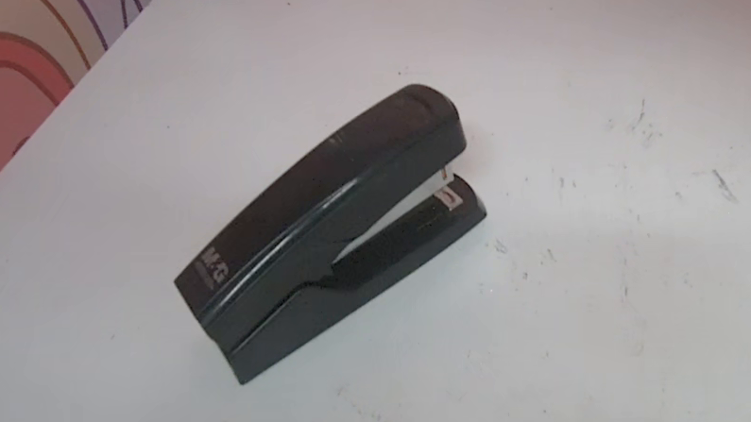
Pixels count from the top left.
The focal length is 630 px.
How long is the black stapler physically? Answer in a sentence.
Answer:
Along its longest axis, the black stapler measures 0.097 m.
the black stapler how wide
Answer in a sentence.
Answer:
The estimated width of the black stapler is 0.048 m.
